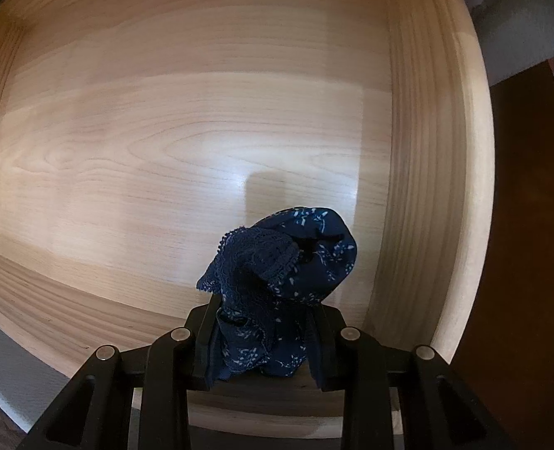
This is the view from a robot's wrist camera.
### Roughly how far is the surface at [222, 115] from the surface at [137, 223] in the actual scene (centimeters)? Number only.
8

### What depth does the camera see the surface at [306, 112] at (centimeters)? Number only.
12

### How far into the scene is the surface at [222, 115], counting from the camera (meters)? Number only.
0.12

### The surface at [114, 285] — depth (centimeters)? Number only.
13

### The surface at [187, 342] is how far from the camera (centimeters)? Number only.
7

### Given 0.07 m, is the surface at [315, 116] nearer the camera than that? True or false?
false

